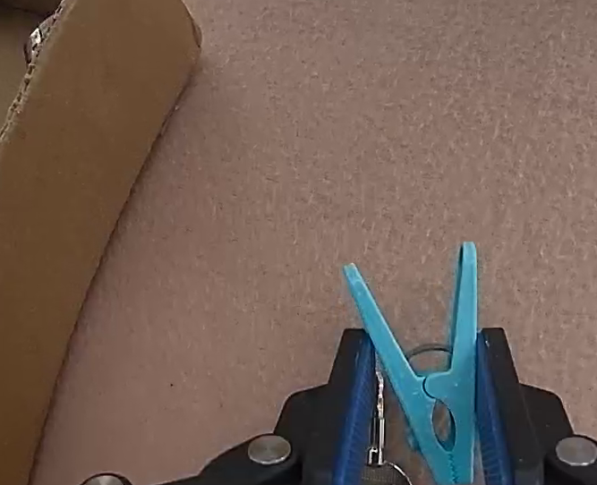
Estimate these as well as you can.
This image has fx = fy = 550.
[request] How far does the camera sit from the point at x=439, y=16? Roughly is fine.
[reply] 6 inches
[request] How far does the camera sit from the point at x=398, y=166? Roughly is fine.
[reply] 5 inches
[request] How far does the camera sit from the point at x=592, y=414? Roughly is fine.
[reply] 4 inches
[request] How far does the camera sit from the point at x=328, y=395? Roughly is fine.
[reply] 4 inches
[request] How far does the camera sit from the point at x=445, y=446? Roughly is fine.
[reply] 4 inches
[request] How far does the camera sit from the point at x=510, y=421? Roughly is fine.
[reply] 3 inches
